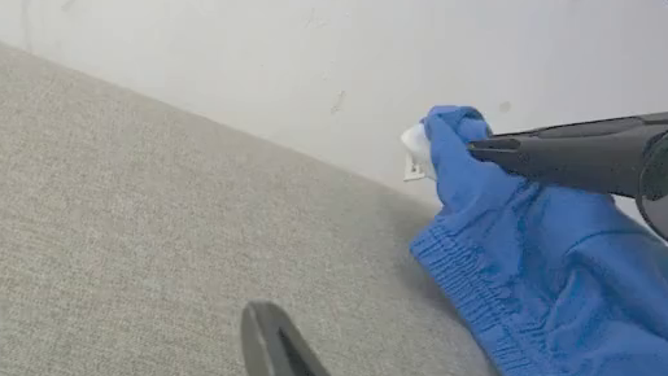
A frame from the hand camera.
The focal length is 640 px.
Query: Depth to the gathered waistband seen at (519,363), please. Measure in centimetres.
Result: 26.7 cm.
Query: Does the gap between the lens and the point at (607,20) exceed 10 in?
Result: Yes.
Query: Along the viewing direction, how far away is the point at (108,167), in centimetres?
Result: 27.1 cm.
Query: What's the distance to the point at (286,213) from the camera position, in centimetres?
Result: 31.4 cm.
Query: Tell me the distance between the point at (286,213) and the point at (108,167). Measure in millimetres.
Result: 89 mm.
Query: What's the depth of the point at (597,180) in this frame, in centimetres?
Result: 27.9 cm.
